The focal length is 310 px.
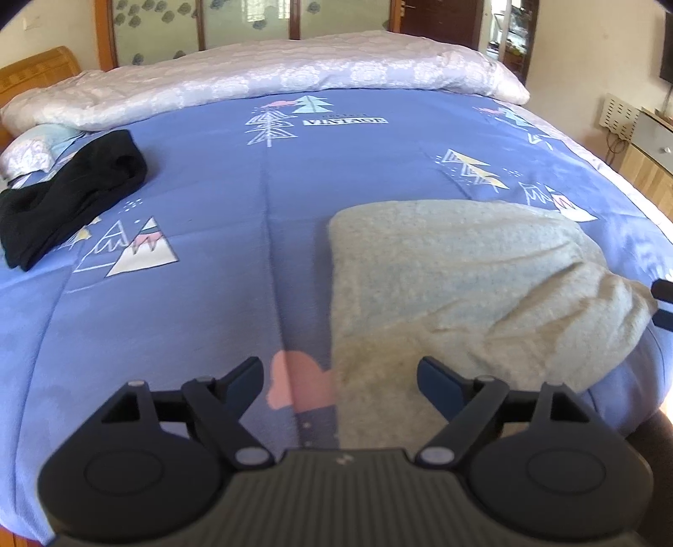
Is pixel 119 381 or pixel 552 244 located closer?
pixel 119 381

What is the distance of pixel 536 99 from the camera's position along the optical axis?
1494 mm

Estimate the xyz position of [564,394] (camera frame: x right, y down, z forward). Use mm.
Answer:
(69, 34, 76)

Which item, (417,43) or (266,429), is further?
(417,43)

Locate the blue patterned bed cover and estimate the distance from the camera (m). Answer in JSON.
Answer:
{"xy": [210, 295], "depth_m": 0.238}

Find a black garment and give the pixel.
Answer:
(67, 198)

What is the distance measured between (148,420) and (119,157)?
41.7cm

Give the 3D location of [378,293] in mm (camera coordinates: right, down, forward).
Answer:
(21, 4, 195)

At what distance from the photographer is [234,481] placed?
0.162ft

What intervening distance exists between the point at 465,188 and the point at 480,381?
0.335 m

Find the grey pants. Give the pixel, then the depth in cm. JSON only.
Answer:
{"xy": [454, 278], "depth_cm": 19.4}

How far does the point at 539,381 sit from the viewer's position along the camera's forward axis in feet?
0.458

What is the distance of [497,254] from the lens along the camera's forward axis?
8.31 inches

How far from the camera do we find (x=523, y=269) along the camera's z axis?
0.203 metres

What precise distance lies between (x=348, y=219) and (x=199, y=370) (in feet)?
0.520

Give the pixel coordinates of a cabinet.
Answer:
[648, 152]

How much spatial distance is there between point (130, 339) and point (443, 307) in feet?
0.768

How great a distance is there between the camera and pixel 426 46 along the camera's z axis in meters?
0.844

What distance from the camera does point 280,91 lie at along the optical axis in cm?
69.2

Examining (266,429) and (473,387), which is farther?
(266,429)

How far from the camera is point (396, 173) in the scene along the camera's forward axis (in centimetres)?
39.2

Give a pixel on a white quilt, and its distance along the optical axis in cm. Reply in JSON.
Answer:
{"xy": [274, 80], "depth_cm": 66.9}
